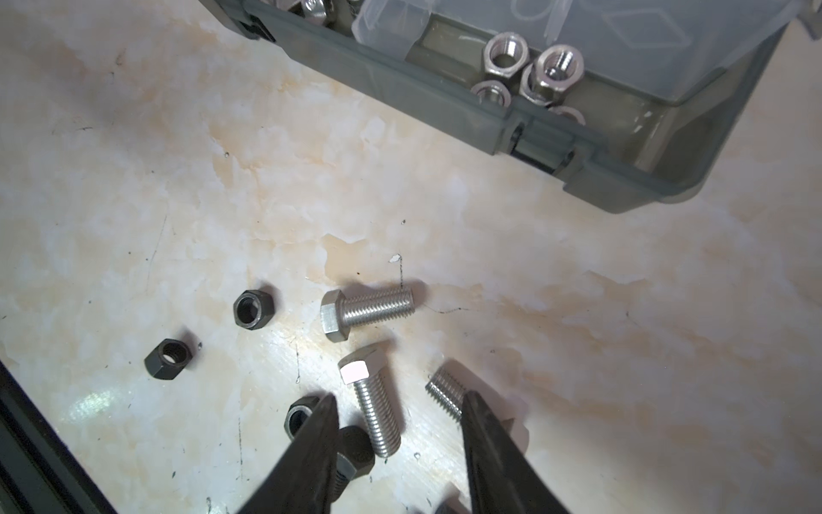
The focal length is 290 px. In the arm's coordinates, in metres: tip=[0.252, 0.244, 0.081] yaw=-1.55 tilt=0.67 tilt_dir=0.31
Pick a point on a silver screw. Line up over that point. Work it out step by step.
Silver screw: pixel (343, 313)
Spot straight below the gripper: (425, 362)
Gap right in the image ~ -0.041 m
Gap up in the image ~ 0.026 m
Image right, in the arm's axes = (cos(yaw), sin(yaw)) = (cos(-1.55), sin(-1.55)) = (0.021, -1.000)
Image up, in the arm's axes = (-sin(yaw), cos(yaw)) = (1.000, 0.021)
Move = gap right * image right + gap up * image up = -0.041 * (0.021, -1.000) + 0.026 * (1.000, 0.021) = (0.025, 0.042) m
New position = tip + move = (0.252, 0.244) + (0.025, 0.042) = (0.277, 0.286) m
Distance to move = sqrt(0.025**2 + 0.042**2) = 0.049 m
Lined up to begin with (within 0.02 m)? 0.049 >= 0.02, so no
